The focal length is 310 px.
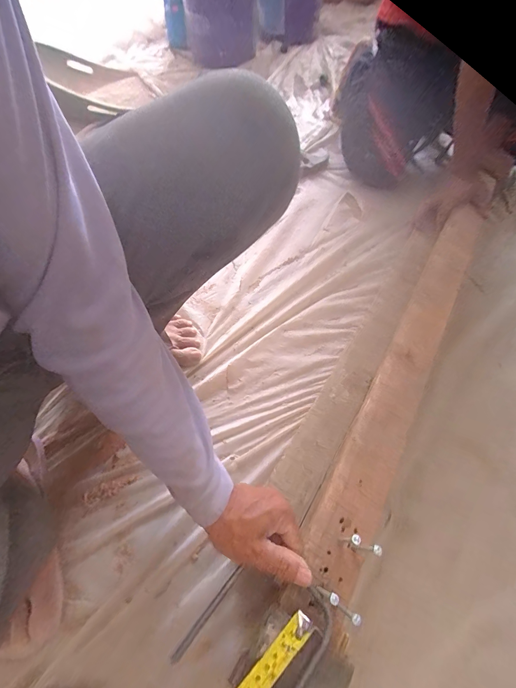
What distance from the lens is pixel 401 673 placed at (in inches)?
12.94

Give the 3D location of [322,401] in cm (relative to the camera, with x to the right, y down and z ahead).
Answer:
(9.5, 8.6, 46.4)

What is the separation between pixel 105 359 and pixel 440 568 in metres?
0.454

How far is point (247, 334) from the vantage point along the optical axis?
0.555 m

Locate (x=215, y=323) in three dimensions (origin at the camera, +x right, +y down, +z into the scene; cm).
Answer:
(-7.8, -3.7, 57.6)

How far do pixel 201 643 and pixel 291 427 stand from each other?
0.267 metres

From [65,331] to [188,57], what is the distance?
4.447 feet

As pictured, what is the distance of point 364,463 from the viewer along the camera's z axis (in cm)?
36.9

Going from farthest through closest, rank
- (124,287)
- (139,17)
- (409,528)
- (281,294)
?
(139,17), (281,294), (409,528), (124,287)

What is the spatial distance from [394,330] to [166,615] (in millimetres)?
482

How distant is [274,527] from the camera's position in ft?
1.005

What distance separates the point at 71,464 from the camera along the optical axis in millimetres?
448

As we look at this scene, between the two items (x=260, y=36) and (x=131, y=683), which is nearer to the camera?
(x=131, y=683)

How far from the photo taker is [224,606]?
14.19 inches

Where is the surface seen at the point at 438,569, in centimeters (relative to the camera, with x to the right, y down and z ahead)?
(22.1, 27.6, 38.3)

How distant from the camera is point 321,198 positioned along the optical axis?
74.7 cm

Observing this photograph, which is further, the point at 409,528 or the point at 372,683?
the point at 409,528

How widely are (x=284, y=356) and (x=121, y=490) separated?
314 mm

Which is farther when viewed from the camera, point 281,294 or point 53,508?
point 281,294

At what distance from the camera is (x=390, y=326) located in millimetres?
504

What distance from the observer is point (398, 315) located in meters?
0.512

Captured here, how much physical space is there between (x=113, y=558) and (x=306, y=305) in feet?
1.600

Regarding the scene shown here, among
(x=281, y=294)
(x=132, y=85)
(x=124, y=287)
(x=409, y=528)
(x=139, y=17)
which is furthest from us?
(x=139, y=17)
